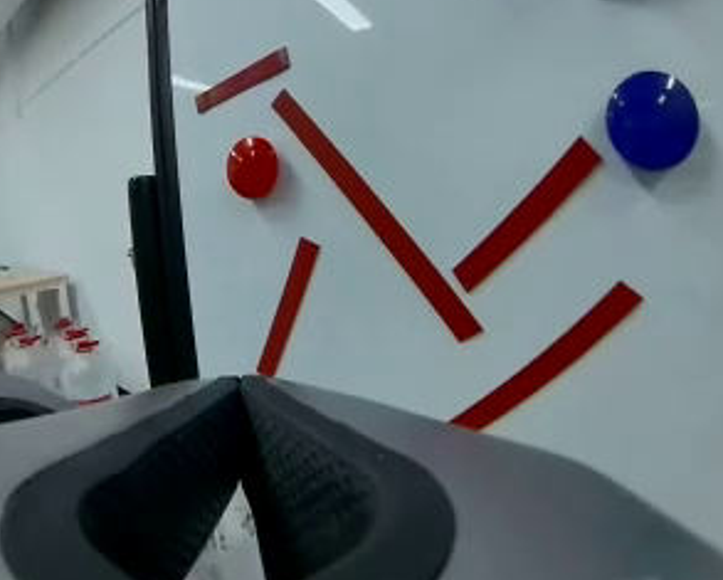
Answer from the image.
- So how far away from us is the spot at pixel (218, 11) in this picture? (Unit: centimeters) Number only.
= 14.9
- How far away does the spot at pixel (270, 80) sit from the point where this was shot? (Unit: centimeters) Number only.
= 15.1
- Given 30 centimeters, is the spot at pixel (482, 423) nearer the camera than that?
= Yep
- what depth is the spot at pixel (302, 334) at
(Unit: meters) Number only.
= 0.180
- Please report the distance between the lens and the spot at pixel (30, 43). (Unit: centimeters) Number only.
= 162.5
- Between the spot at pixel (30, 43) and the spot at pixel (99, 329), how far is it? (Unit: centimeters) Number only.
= 228.5
